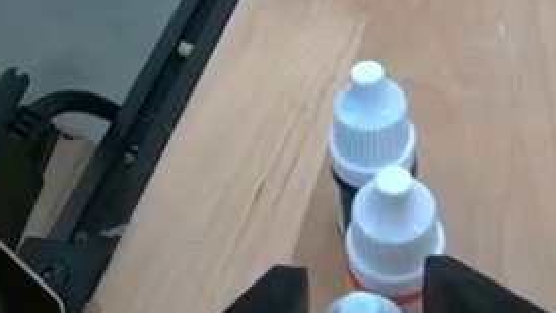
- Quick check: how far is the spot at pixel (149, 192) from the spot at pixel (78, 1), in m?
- About 1.62 m.
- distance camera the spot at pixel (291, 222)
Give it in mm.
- Roughly 161 mm.
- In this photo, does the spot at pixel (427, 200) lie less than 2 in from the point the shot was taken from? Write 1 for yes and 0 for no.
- 0
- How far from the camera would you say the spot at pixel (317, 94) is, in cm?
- Approximately 19 cm.
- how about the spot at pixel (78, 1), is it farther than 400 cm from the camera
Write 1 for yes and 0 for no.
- 0
